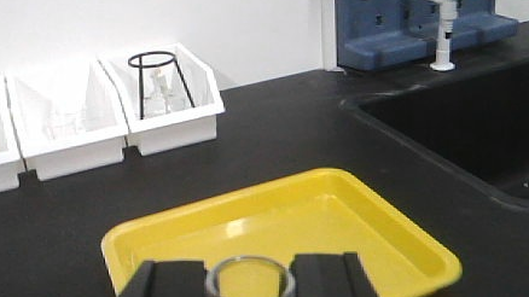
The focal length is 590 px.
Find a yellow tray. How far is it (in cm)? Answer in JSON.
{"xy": [317, 210], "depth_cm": 78.0}
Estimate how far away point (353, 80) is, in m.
1.202
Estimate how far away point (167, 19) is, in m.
1.123
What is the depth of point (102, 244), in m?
0.700
